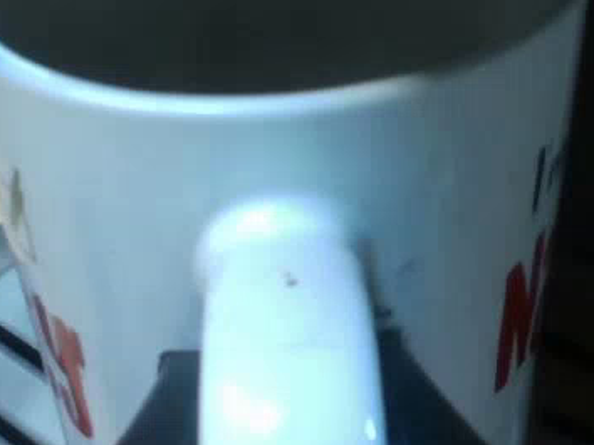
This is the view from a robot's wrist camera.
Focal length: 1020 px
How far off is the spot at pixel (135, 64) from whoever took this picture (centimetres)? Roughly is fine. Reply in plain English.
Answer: 12 centimetres, roughly.
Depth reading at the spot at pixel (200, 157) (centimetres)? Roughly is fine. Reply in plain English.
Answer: 11 centimetres.
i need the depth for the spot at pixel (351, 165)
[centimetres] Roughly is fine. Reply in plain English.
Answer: About 11 centimetres from the camera.
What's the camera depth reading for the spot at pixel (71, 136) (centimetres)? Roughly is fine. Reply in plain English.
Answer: 12 centimetres.
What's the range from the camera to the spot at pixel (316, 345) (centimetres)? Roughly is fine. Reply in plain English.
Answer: About 10 centimetres.
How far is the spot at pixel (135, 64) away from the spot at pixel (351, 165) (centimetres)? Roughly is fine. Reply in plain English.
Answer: Around 3 centimetres.
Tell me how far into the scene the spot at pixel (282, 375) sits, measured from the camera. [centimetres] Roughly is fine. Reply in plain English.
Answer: Maybe 9 centimetres.
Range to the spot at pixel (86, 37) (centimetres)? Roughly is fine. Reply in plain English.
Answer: Depth: 12 centimetres.
